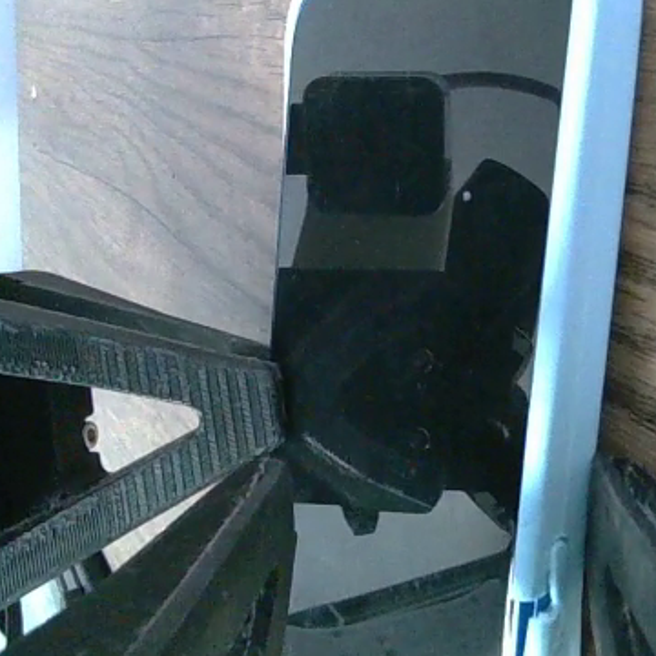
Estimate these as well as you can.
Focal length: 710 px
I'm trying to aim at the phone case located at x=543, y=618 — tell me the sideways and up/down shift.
0.5 inches right, 0.4 inches down
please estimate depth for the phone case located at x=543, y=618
around 3.5 inches
